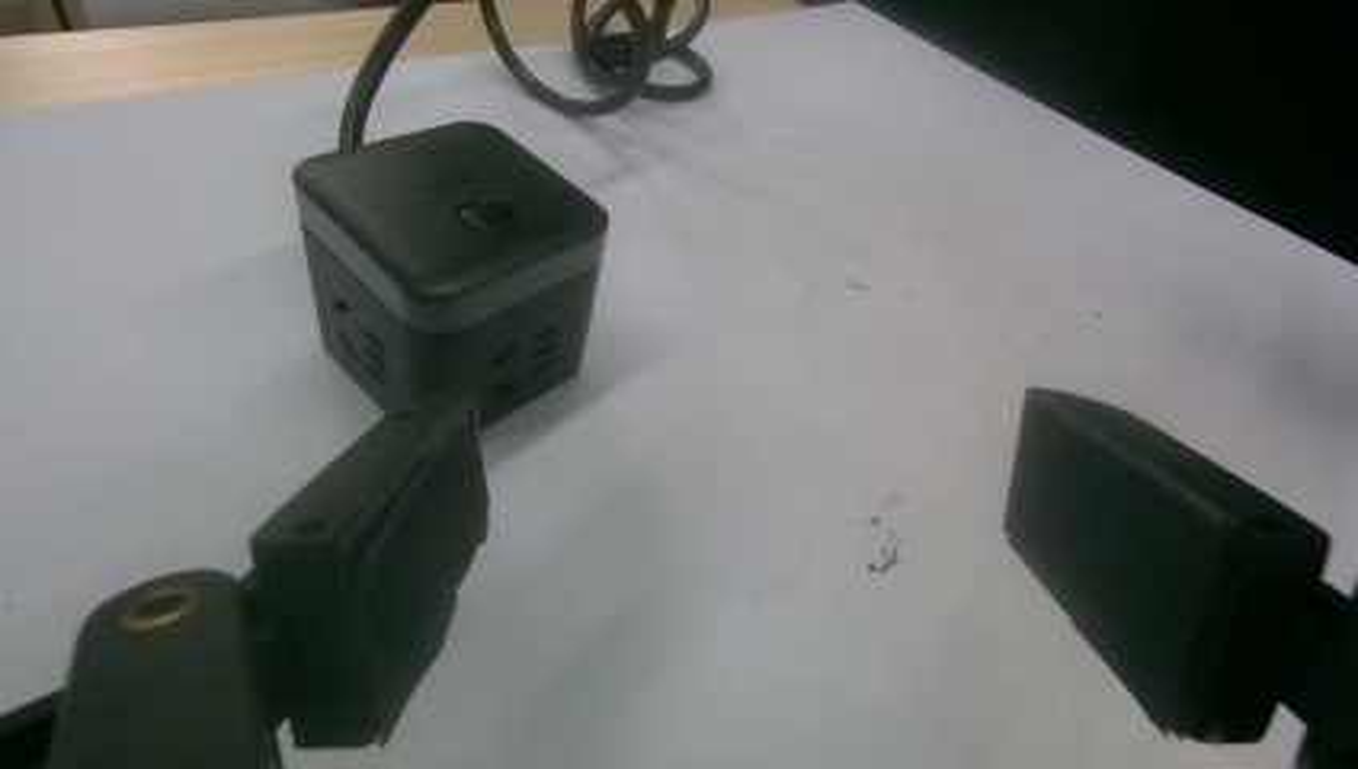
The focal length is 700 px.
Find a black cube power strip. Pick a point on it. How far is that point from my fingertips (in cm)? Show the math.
Where the fingertips would meet: at (742, 424), depth ≈ 11.2 cm
Black cube power strip: at (456, 232), depth ≈ 16.0 cm
Forward = object depth − fingertip depth = 16.0 − 11.2 = 4.8 cm
Right of the fingertips ≈ -6.2 cm
Down from the fingertips ≈ -4.2 cm
Total distance = √(forward² + right² + down²) = √(4.8² + (-6.2)² + (-4.2)²) = 8.9 cm
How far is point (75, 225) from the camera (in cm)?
21.0
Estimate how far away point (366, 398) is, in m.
0.193
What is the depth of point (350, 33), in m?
0.372
